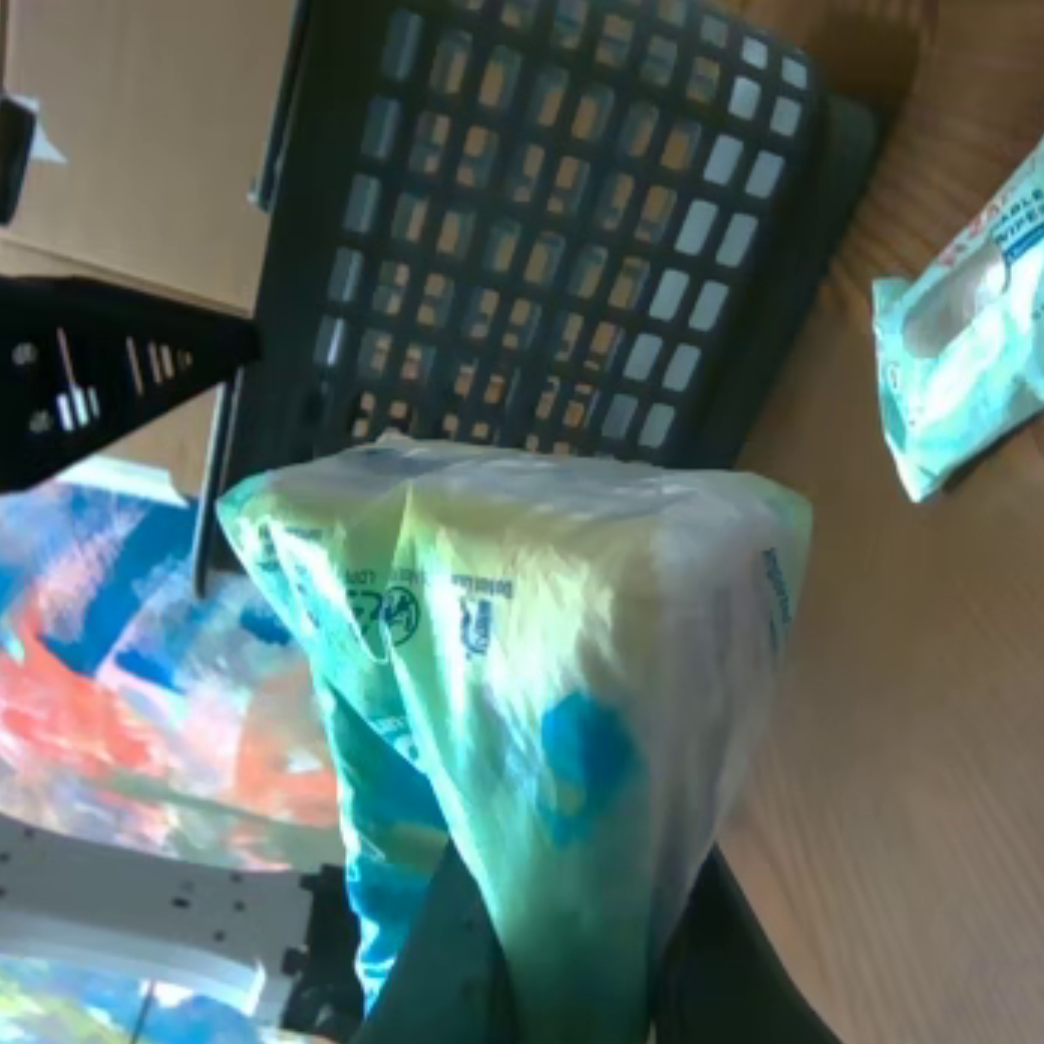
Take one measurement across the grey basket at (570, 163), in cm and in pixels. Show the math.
Actual size: about 27.9 cm
Edge pixels: (269, 246), (831, 246)
Size in the image = 831 - 269 = 562 px
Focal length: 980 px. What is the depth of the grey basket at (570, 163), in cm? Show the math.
Depth = focal length * actual size / size in the image = 980 * 27.9 / 562 = 48.7 cm
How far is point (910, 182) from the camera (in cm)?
43.5
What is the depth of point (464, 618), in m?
0.074
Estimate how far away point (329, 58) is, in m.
0.418
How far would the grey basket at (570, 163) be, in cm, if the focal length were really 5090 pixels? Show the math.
Depth = focal length * actual size / size in the image = 5090 * 27.9 / 562 = 252.7 cm
